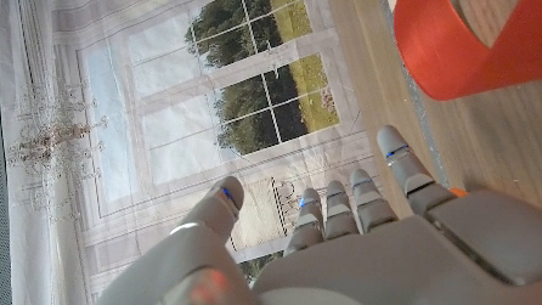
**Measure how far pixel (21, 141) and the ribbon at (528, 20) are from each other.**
around 90.2 centimeters

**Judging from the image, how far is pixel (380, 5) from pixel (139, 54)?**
around 56.2 centimeters

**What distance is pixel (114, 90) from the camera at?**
around 65.7 centimeters

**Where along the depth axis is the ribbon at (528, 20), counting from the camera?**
around 9.3 centimeters

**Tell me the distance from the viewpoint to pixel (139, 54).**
around 66.2 centimeters

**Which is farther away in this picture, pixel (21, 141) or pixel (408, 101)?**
pixel (21, 141)

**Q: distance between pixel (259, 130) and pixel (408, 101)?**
around 32.8 centimeters

